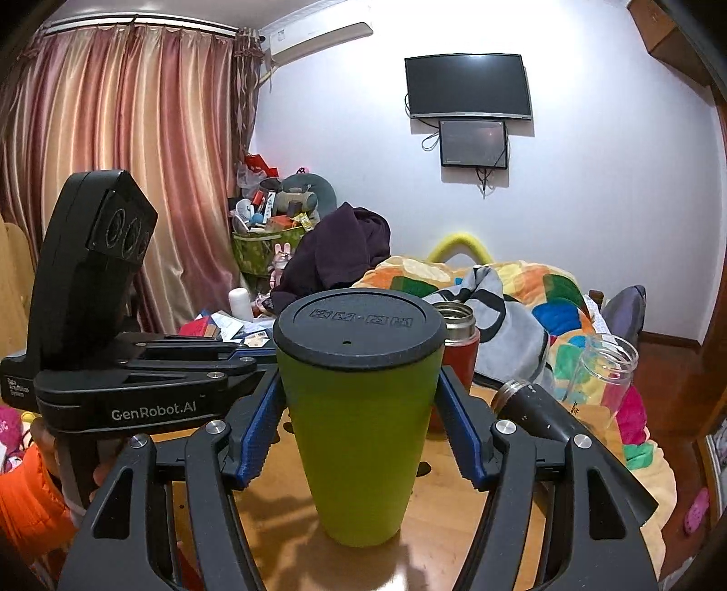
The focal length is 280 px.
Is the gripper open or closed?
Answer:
Open, around a cup
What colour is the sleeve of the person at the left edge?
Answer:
The sleeve is orange.
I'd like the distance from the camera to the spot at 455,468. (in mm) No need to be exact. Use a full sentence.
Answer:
The spot at 455,468 has a depth from the camera of 216 millimeters.
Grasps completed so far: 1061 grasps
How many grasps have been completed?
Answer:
1061 grasps
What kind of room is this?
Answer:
A bedroom
